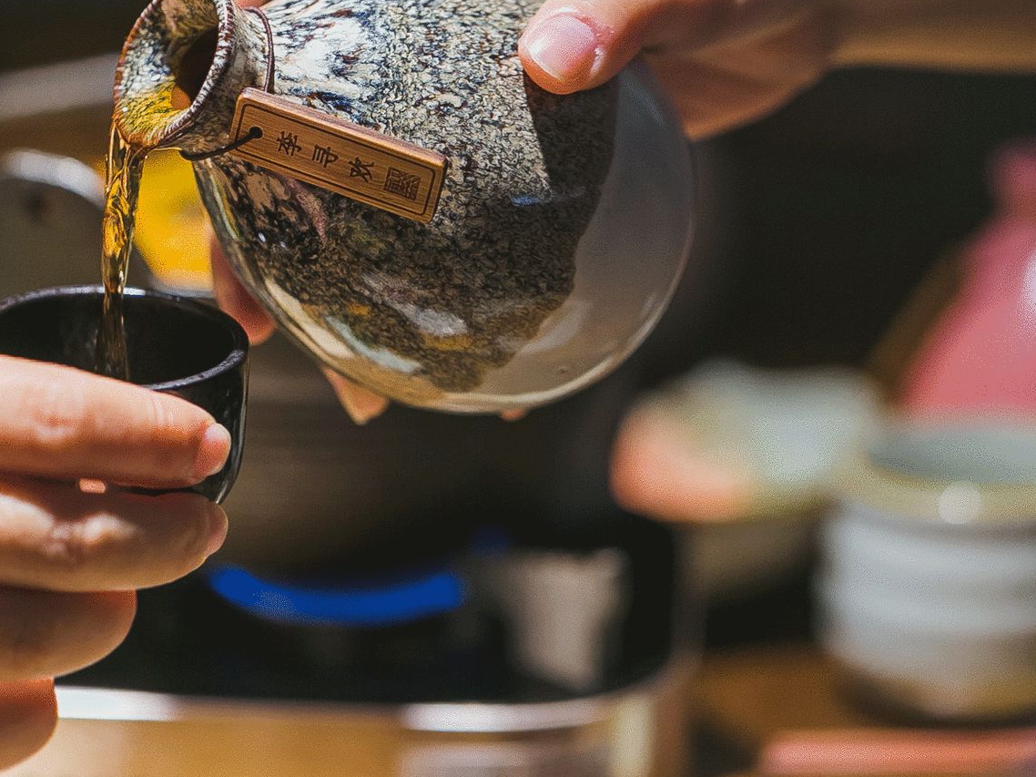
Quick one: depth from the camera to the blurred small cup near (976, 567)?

around 73.9 cm

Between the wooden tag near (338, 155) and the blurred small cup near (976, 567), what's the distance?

around 33.1 cm

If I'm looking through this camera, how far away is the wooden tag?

around 48.8 cm

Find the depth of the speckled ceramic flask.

around 49.2 cm

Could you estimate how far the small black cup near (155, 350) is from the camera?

around 50.7 cm

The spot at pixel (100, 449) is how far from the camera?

around 45.7 cm

